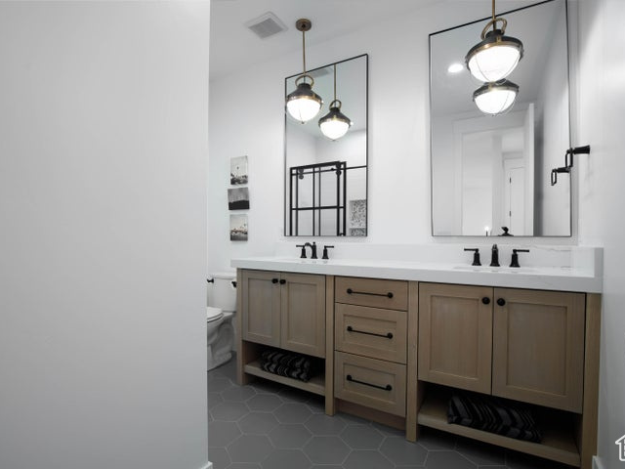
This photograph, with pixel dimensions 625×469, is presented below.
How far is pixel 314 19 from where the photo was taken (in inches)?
96.1

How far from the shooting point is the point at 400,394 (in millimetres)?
1794

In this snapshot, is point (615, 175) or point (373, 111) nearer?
point (615, 175)

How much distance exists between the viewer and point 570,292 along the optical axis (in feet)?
4.73

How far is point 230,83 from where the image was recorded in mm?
3262

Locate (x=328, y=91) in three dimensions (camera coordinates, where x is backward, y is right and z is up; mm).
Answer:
(-2674, 131, 1193)

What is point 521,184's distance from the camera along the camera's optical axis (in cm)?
204

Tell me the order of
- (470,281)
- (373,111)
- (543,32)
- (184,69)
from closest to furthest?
(184,69) < (470,281) < (543,32) < (373,111)

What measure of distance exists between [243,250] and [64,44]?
2412mm

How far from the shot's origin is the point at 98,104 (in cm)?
89

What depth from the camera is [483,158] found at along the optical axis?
215 cm

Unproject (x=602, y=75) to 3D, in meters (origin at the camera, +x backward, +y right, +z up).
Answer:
(-1.46, 1.28, 0.70)

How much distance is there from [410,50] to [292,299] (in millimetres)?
1994

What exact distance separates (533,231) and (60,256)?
2330 millimetres

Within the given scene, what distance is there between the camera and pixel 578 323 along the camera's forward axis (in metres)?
1.43

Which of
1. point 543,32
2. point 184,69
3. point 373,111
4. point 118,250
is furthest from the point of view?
point 373,111

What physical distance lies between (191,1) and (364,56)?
5.57 ft

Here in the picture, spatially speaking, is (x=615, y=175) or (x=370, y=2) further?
(x=370, y=2)

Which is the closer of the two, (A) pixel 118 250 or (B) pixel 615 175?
(A) pixel 118 250

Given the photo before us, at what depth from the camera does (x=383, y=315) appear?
184cm

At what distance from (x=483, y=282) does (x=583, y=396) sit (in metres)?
0.60

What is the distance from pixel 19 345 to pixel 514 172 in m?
2.46

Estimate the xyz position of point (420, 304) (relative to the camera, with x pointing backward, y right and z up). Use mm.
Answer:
(-1740, 578, -376)
